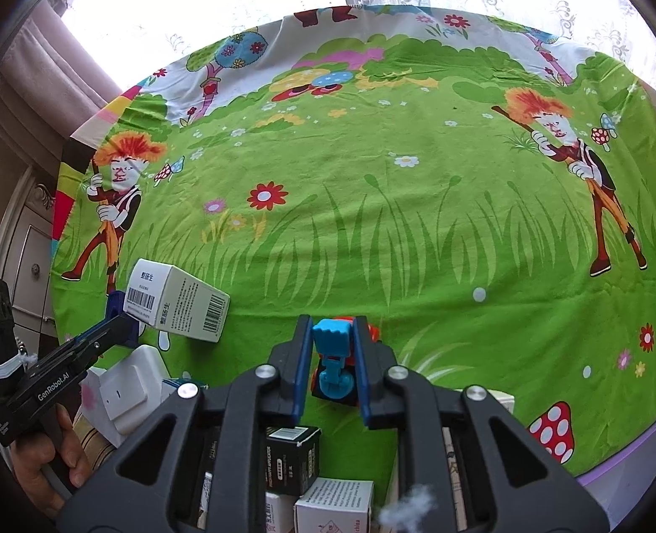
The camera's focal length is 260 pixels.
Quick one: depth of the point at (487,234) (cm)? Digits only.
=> 16.3
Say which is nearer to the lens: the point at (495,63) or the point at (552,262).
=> point at (552,262)
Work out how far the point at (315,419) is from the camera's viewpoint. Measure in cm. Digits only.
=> 15.0
